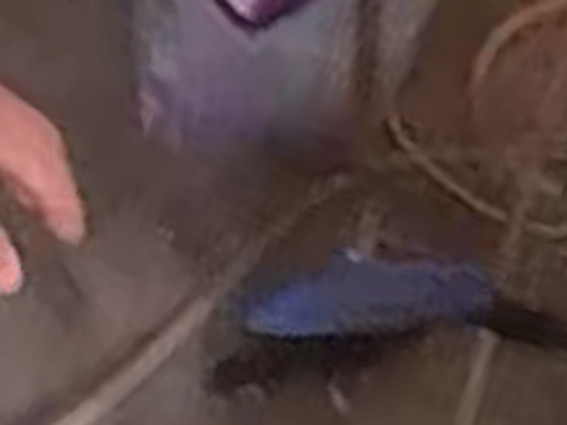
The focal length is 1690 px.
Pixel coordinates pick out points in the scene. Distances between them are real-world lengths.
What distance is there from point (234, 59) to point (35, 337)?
11.95 inches

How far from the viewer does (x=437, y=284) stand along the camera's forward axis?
1536 millimetres

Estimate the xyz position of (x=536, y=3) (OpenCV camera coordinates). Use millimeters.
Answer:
(245, -201, 1653)

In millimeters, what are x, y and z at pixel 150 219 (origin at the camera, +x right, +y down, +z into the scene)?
(-119, 6, 1521)

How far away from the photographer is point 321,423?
1474 mm

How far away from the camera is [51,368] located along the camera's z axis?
1492 millimetres

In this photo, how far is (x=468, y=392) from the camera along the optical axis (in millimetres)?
1508

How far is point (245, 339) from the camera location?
4.889ft

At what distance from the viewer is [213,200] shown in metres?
1.525

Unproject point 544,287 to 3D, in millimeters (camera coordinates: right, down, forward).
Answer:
(240, 69, 1551)

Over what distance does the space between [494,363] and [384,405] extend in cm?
11.0

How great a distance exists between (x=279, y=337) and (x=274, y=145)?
0.559ft

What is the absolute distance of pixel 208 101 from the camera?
1.519m

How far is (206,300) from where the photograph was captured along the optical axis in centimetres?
151.0

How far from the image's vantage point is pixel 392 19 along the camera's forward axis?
127.7cm

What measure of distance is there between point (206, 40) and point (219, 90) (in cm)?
4.6

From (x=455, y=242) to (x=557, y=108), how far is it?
6.68 inches

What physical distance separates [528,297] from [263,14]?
0.468 meters
